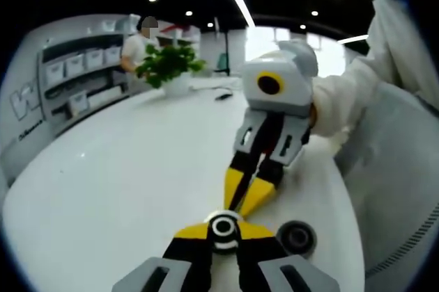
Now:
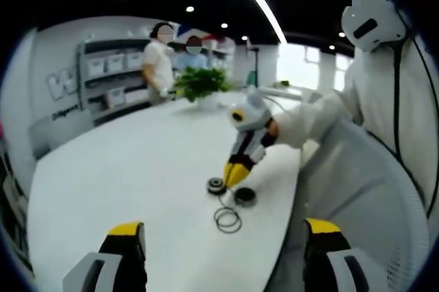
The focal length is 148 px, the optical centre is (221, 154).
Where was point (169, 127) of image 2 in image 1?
[129, 123]
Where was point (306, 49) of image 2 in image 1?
[275, 30]
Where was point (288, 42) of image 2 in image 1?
[256, 25]
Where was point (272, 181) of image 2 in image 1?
[315, 189]
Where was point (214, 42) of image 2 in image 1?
[179, 30]
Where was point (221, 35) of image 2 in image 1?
[185, 23]
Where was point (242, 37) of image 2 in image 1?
[208, 24]
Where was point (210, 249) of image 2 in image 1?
out of view
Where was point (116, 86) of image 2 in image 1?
[77, 91]
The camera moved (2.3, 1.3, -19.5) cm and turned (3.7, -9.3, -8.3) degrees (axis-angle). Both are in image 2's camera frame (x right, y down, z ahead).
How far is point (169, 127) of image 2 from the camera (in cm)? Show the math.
Same point in image 1: (129, 123)
Lens distortion: too large to triangulate
Depth by eye ≈ 67.0 cm
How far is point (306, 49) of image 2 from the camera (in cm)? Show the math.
Same point in image 1: (275, 30)
Lens distortion: too large to triangulate
Depth by eye ≈ 337.4 cm
